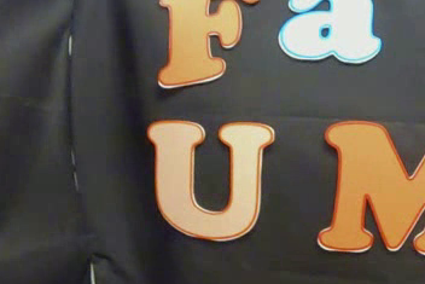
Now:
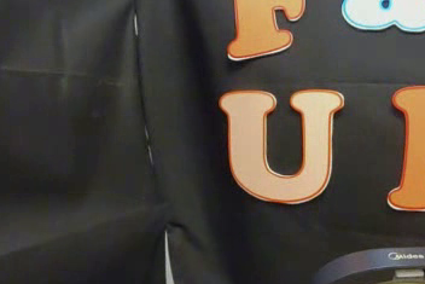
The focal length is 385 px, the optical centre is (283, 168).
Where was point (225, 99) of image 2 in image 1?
[153, 129]
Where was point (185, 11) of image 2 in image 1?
[122, 33]
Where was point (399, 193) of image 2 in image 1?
[329, 234]
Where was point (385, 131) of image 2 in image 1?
[317, 167]
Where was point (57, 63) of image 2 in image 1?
out of view
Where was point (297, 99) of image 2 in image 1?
[226, 132]
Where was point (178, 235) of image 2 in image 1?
[104, 266]
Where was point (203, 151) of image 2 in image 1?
[131, 181]
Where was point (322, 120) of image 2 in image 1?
[252, 155]
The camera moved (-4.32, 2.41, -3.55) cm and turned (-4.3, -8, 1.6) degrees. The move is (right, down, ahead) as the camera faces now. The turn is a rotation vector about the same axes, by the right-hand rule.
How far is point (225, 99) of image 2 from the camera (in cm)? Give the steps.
In image 1: (153, 129)
Lens distortion: too large to triangulate
Depth by eye ≈ 87.6 cm
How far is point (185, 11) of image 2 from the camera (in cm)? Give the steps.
In image 1: (122, 33)
Lens distortion: too large to triangulate
Depth by eye ≈ 90.9 cm
